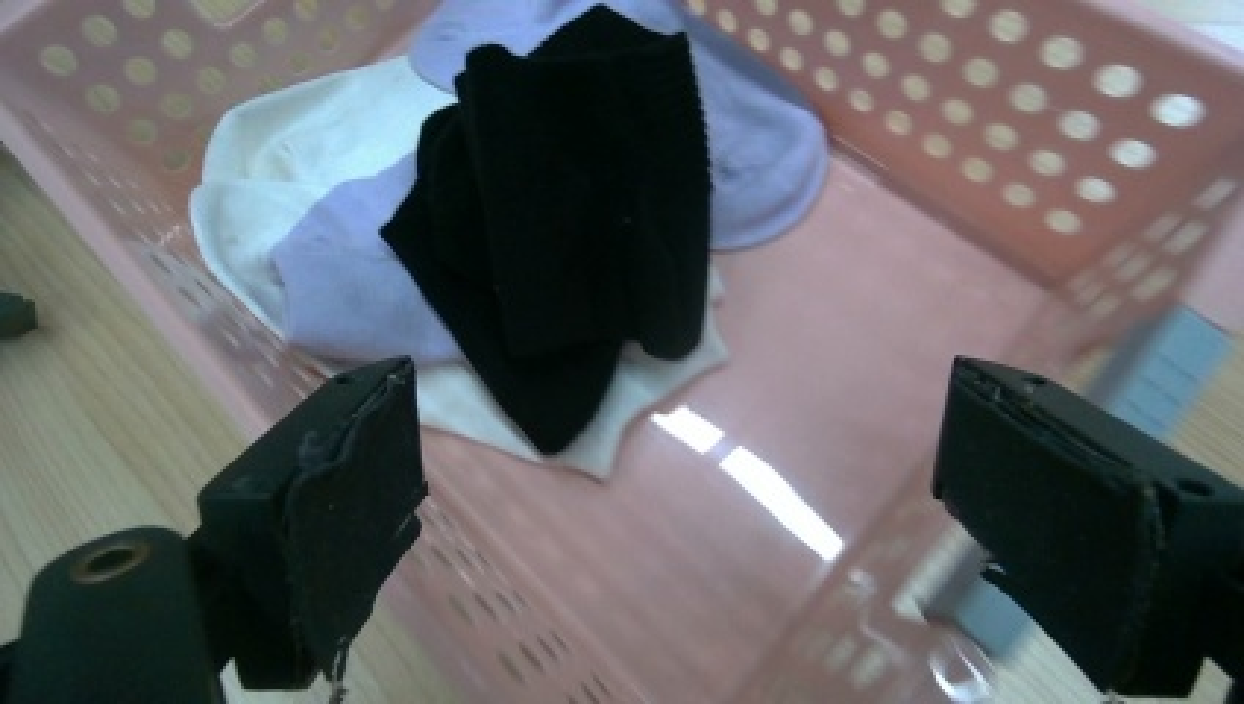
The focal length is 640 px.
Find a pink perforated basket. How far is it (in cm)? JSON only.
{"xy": [1016, 221], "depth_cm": 20.8}
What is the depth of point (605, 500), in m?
0.200
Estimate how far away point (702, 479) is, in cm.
19.9
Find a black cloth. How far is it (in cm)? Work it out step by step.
Pixel: (547, 233)
Endpoints: (474, 50), (682, 353)
Size in pixels = √((682 - 474)² + (353 - 50)²) = 368 px
Actual size ≈ 10.8 cm
Depth = focal length × actual size / size in pixels = 640 × 10.8 / 368 = 18.8 cm
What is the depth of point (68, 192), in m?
0.158
